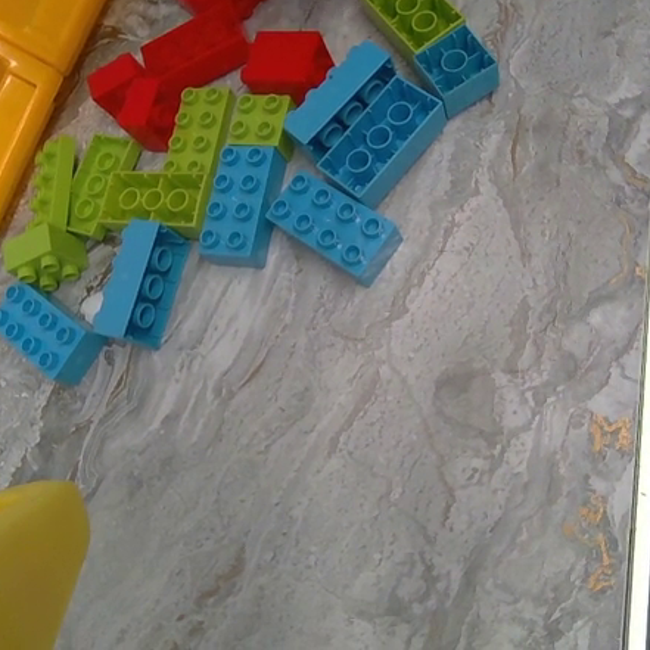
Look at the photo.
Question: In a swap of the lime green brick seen at (406, 5) and the light blue brick seen at (235, 236), is the lime green brick seen at (406, 5)'s trip across the image toward the left or right?
Answer: Left.

Question: Packing a shelf left to right in the order shown in the photo, does the light blue brick seen at (235, 236) go in after or before the lime green brick seen at (406, 5)?
Answer: Before.

